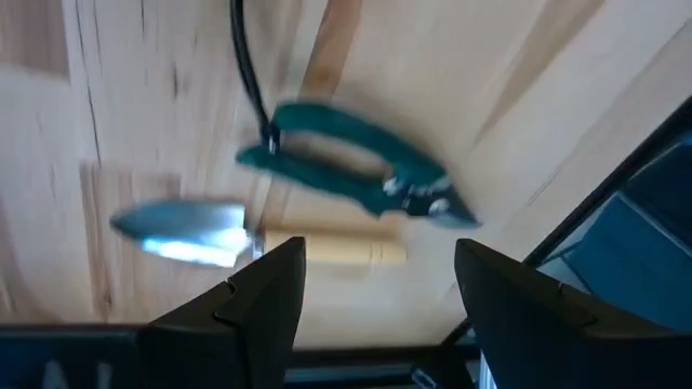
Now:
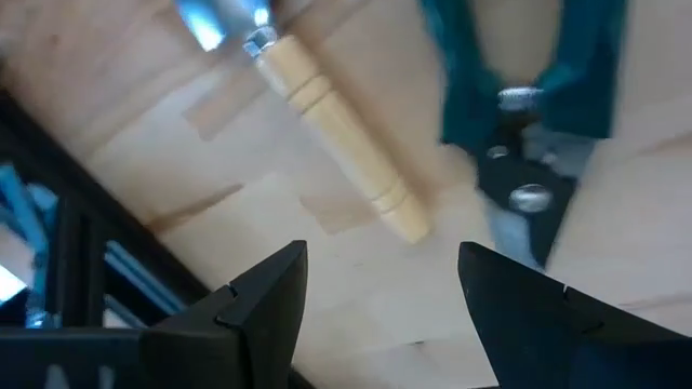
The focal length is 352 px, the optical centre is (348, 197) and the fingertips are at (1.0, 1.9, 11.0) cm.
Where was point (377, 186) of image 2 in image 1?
[364, 255]
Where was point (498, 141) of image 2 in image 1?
[402, 200]
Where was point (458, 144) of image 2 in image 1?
[387, 209]
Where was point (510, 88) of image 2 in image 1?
[386, 183]
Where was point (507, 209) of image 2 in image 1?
[434, 215]
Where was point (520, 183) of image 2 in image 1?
[429, 204]
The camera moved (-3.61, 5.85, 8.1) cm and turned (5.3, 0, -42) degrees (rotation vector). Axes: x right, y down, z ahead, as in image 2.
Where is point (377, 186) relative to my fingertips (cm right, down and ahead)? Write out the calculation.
Same point in image 1: (364, 255)
Lens distortion: small
Without the rotation = (364, 255) rotated by (-5.3, 0, 42) degrees = (309, 282)
Shift in y = 282 − 186 = 96 px
Pixels from centre = 282 − 197 = 85 px
Depth = (focal length × move down − pixels from centre × move ahead) / shift = (352 × 5.85 − 85 × 8.1) / 96 = (2059.2 − 688.5) / 96 = 1370.7 / 96 = 14.3 cm
Right of the camera = (x − centre x) × depth / focal length = (377 − 348) × 14.3 / 352 = 1.2 cm
Down from the camera = (y − centre y) × depth / focal length = (186 − 197) × 14.3 / 352 = -0.4 cm
Offset = (right, down, depth) − fingertips = (1.2, -0.4, 14.3) − (1.0, 1.9, 11.0) = (0.2, -2.3, 3.3) cm
If I closed now, would that point be between the fingertips? no
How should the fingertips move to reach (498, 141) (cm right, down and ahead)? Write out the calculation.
Same point in image 1: (402, 200)
Lens distortion: small
Without the rotation = (402, 200) rotated by (-5.3, 0, 42) degrees = (375, 266)
Shift in y = 266 − 141 = 125 px
Pixels from centre = 266 − 197 = 69 px
Depth = (focal length × move down − pixels from centre × move ahead) / shift = (352 × 5.85 − 69 × 8.1) / 125 = (2059.2 − 558.9) / 125 = 1500.3 / 125 = 12.0 cm
Right of the camera = (x − centre x) × depth / focal length = (498 − 348) × 12.0 / 352 = 5.1 cm
Down from the camera = (y − centre y) × depth / focal length = (141 − 197) × 12.0 / 352 = -1.9 cm
Offset = (right, down, depth) − fingertips = (5.1, -1.9, 12.0) − (1.0, 1.9, 11.0) = (4.1, -3.8, 1.0) cm
If I closed now, would that point be between the fingertips? no
